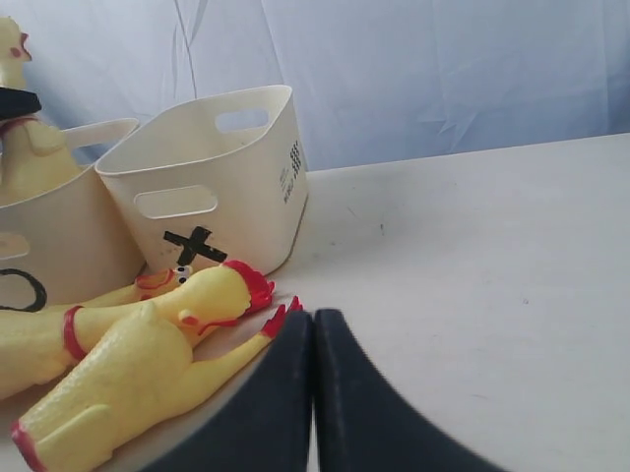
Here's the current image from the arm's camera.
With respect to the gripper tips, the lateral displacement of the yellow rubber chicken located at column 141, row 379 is 11.8 cm to the left.
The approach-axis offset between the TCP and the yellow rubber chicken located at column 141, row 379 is 18.0 cm.
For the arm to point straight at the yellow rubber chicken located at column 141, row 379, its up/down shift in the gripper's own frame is 15.5 cm down.
